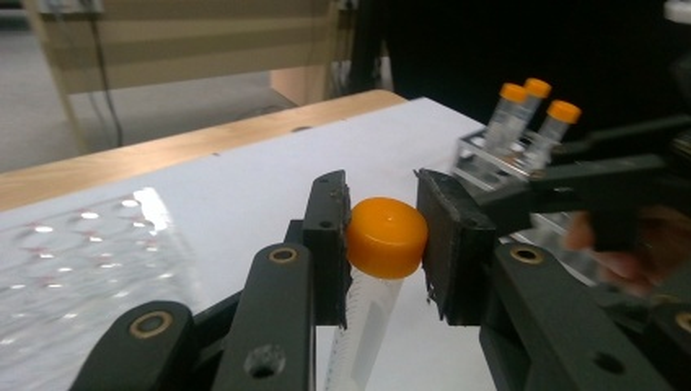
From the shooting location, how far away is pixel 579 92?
90.3 cm

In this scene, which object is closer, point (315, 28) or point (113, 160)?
point (113, 160)

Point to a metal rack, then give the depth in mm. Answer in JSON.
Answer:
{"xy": [489, 163], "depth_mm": 353}

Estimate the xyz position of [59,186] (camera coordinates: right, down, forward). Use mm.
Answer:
(-298, -9, 366)

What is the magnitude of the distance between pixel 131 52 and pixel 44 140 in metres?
0.71

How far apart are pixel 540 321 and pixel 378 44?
62.56 inches

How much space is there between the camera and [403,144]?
48.9 centimetres

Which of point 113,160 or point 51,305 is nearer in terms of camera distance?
point 51,305

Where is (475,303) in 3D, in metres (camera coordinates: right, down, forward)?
(0.031, 0.026, 0.084)

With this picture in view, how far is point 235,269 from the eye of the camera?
284 millimetres

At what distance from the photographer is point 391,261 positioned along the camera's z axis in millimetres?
92

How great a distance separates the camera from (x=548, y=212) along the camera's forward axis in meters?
0.16

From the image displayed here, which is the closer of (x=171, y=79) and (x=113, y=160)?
(x=113, y=160)

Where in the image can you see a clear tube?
[369,318]

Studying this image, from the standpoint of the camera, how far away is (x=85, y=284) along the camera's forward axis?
179mm

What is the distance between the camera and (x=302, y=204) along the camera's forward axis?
359 millimetres

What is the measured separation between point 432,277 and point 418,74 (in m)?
1.42

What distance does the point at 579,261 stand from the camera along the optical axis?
0.29 m
